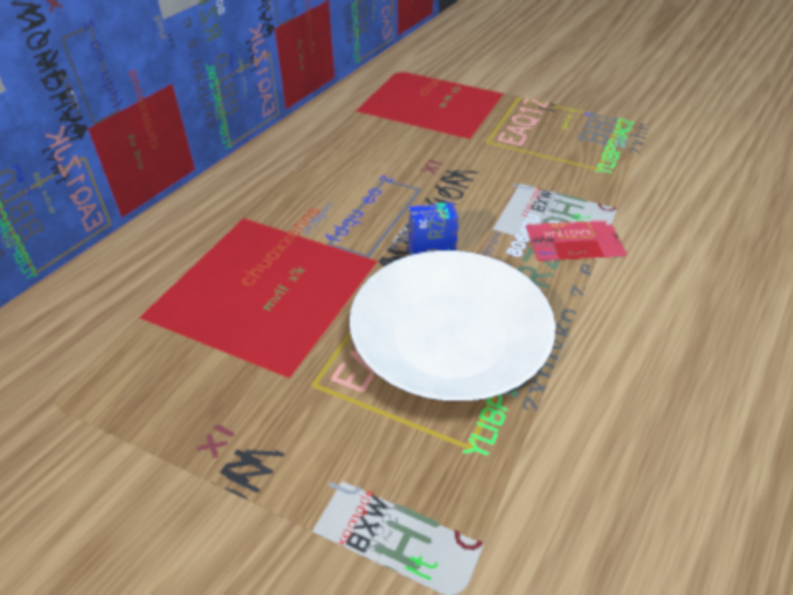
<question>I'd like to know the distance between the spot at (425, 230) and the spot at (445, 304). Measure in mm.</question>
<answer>68 millimeters</answer>
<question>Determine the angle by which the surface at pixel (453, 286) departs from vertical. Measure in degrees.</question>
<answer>64 deg</answer>
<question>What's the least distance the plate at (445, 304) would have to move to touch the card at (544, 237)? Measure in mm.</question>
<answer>52 millimeters</answer>
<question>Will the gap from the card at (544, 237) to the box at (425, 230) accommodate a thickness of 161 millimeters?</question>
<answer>Nope</answer>
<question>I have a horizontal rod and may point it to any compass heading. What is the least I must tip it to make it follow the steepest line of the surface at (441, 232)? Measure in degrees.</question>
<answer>90 deg</answer>
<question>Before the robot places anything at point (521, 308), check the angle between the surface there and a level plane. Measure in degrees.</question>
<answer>33 deg</answer>
